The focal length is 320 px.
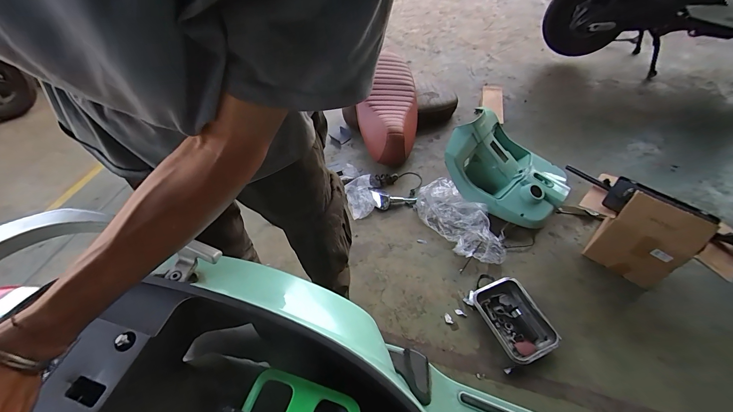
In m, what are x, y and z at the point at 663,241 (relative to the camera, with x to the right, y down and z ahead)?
(0.900, 0.106, 0.959)

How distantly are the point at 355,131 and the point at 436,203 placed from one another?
645 millimetres

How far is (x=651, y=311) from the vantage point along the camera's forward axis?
3.346ft

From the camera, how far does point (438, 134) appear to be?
5.639 feet

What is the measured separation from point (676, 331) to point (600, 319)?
0.189 metres

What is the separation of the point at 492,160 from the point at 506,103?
78.6 centimetres

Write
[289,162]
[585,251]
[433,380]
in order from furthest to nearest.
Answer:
1. [585,251]
2. [433,380]
3. [289,162]

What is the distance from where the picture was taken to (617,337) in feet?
3.471

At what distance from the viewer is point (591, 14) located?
6.093 feet

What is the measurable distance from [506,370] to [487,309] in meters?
0.191

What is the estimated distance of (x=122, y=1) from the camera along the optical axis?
0.514 ft

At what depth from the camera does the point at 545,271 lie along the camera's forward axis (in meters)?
1.204

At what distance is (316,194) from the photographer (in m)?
0.556

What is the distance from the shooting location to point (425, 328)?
3.585 ft

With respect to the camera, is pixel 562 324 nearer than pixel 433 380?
No

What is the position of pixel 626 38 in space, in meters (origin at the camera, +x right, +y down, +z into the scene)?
(1.685, -1.085, 2.050)

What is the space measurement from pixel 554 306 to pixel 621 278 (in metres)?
0.240

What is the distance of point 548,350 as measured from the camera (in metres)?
0.977

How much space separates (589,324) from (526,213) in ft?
1.400

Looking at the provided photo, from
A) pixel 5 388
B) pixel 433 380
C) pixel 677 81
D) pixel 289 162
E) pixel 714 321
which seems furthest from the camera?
pixel 677 81

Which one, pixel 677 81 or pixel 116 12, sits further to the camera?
pixel 677 81

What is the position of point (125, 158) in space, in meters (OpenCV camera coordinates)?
(-0.331, -0.066, 0.435)

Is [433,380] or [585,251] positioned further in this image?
[585,251]
